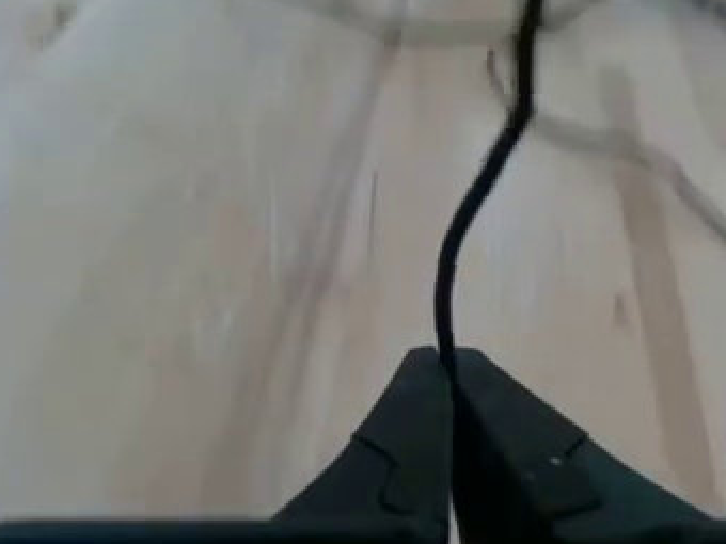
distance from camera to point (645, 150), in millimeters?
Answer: 266 mm
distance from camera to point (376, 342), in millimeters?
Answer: 189 mm
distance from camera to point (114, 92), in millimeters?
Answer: 251 mm
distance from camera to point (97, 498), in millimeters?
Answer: 152 mm
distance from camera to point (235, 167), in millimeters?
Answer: 231 mm
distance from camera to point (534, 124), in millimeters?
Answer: 269 mm
